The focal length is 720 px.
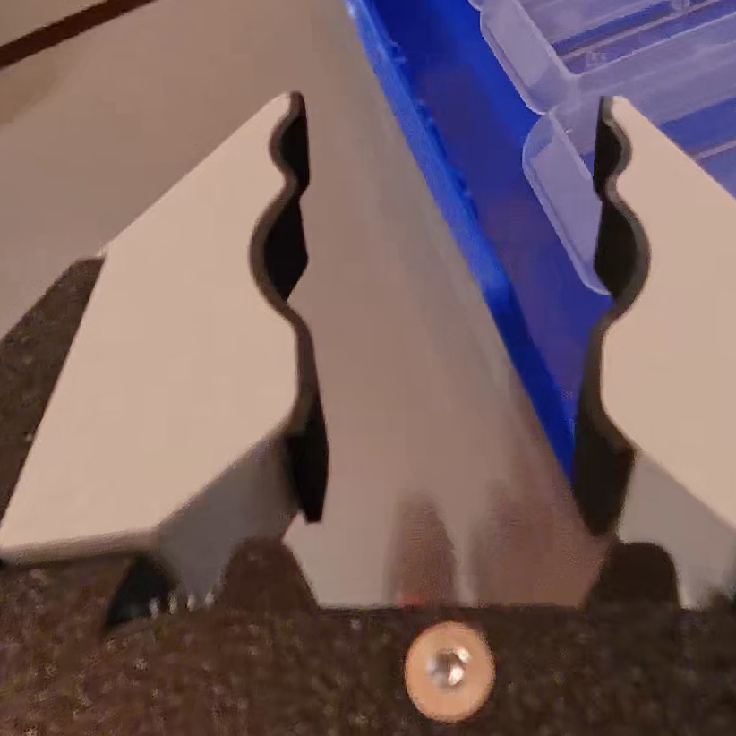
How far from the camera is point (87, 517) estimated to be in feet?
0.238

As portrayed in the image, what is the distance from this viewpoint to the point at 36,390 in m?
0.083

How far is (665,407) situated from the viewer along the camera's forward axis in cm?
7.4

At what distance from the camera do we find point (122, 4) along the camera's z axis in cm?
34.0

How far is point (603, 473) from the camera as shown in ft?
0.253

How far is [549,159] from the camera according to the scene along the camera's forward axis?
0.628 feet

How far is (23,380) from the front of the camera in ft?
0.275
